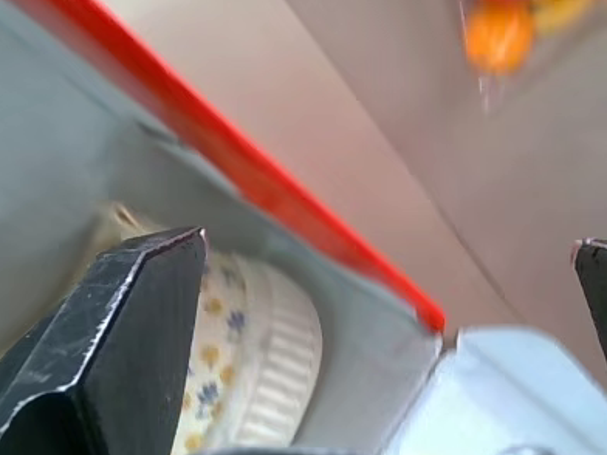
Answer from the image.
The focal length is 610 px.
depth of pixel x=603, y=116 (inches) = 10
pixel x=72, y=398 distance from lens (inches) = 2
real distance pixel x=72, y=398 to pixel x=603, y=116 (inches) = 9
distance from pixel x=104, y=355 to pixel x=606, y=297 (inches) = 3
